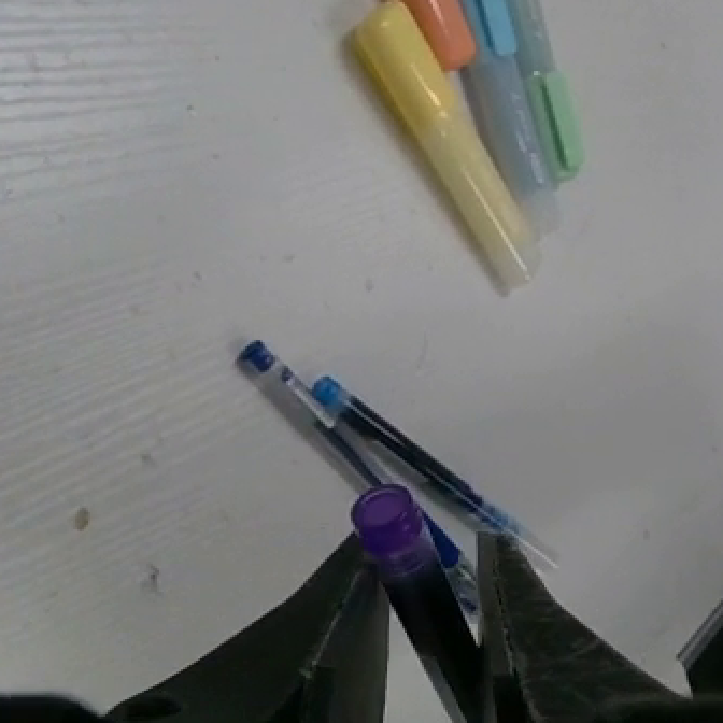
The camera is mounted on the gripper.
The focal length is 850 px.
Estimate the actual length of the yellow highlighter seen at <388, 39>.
11.9 cm
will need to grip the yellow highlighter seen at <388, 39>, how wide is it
2.1 cm
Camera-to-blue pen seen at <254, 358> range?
26.3 cm
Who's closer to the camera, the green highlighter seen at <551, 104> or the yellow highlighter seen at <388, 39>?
The yellow highlighter
